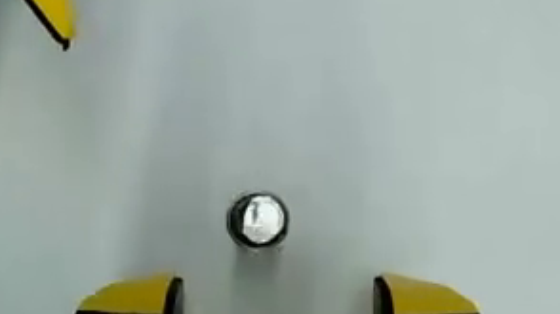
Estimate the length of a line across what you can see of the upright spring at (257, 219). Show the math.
Actual size ≈ 2.0 cm
Edges: (257, 193), (257, 248)
Apparent size = 248 − 193 = 55 px
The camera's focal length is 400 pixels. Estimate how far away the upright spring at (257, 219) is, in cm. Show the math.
Distance = focal length × actual size ÷ apparent size = 400 × 2.0 ÷ 55 = 14.5 cm
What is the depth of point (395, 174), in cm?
15.5
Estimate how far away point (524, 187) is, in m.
0.15
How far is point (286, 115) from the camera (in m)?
0.16
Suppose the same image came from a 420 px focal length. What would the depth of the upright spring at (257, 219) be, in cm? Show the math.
Distance = focal length × actual size ÷ apparent size = 420 × 2.0 ÷ 55 = 15.3 cm
